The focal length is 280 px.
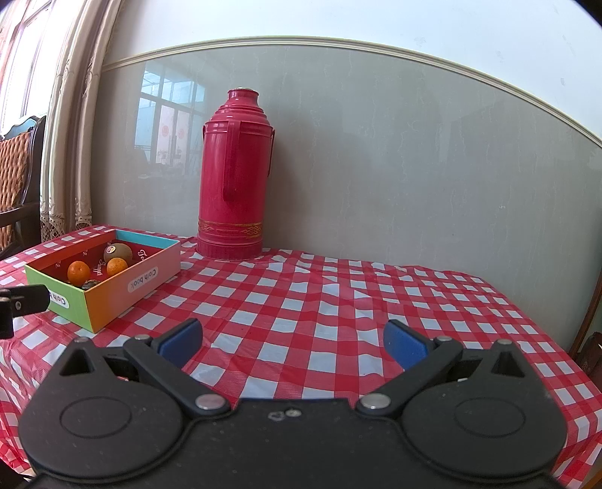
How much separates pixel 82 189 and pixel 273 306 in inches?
29.80

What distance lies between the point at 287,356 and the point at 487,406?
0.907 ft

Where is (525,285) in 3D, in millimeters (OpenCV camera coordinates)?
(709, 93, 639)

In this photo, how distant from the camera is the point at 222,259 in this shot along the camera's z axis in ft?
1.898

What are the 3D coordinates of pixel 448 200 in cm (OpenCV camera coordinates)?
(39.2, -14.0, 62.6)

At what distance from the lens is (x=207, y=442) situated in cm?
4.3

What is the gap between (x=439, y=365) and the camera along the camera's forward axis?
7.0 centimetres

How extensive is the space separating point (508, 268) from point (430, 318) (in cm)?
46.0

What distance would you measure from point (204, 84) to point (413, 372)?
0.802 meters

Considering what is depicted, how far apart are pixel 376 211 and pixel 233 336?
48.0cm

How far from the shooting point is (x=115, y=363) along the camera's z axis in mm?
74

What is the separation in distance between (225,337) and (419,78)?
2.357 ft

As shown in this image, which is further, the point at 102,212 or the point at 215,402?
the point at 102,212

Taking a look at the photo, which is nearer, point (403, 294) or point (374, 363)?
point (374, 363)

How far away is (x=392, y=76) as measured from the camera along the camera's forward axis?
22.27 inches

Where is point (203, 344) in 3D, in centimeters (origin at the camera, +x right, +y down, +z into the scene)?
(-10.6, 10.5, 30.5)

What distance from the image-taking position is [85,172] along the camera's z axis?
2.249ft

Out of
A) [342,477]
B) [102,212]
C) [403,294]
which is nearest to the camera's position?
[342,477]

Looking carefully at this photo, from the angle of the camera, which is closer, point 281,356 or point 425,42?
point 281,356

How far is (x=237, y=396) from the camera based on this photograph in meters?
0.236

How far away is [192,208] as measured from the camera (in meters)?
0.730

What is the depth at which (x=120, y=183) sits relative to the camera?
0.744 metres

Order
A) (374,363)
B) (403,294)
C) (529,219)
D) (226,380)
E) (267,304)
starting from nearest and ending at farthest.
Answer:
(226,380), (374,363), (267,304), (403,294), (529,219)
